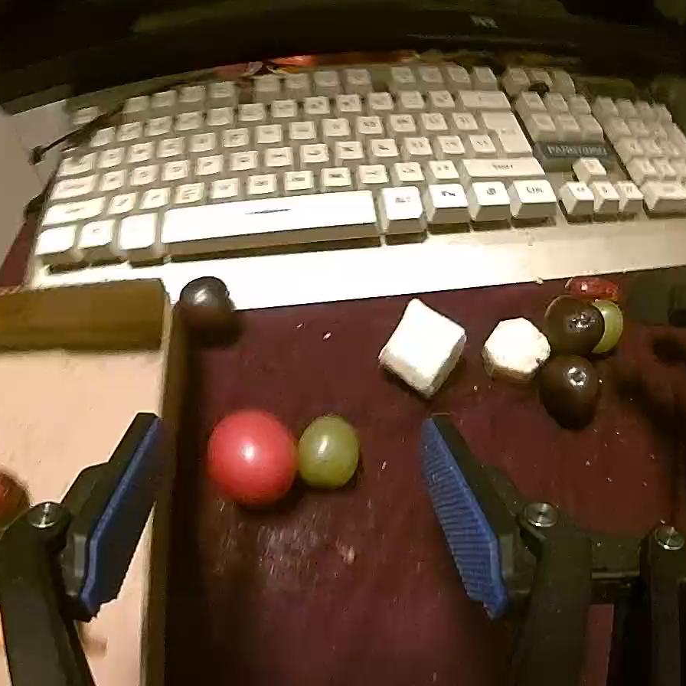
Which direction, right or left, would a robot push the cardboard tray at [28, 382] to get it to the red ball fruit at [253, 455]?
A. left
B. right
B

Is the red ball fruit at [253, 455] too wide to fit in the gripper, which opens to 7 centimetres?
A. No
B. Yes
A

